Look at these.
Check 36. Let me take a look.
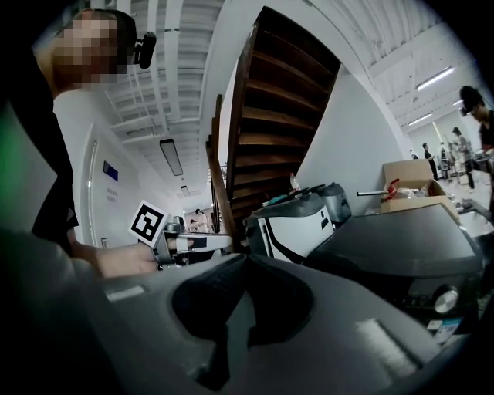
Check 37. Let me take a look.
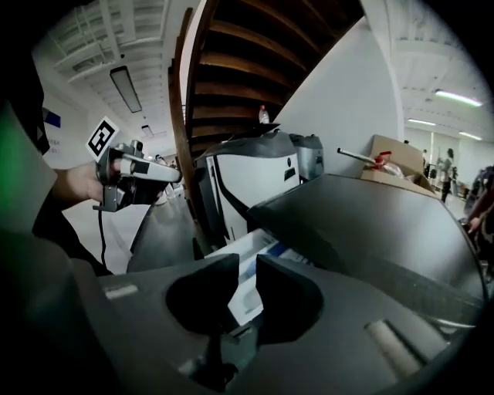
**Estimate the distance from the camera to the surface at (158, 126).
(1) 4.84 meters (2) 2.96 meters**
2

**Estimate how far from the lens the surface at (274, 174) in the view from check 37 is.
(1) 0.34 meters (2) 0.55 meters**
2

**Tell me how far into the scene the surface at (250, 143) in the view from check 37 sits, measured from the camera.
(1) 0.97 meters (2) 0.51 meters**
2

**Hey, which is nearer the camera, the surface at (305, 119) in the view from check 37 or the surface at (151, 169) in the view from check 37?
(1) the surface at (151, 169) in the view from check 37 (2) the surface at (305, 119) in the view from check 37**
1

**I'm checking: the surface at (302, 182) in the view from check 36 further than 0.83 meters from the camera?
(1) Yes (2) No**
1

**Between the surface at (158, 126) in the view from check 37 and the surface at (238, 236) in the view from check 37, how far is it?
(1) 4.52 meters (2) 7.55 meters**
1

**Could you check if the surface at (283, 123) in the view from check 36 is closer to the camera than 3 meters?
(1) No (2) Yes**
2

